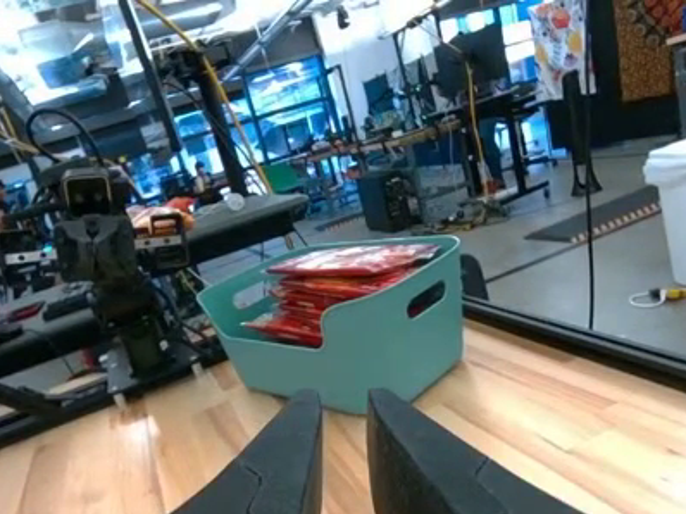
Distance from the fingertips to the teal basket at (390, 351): 37 cm.
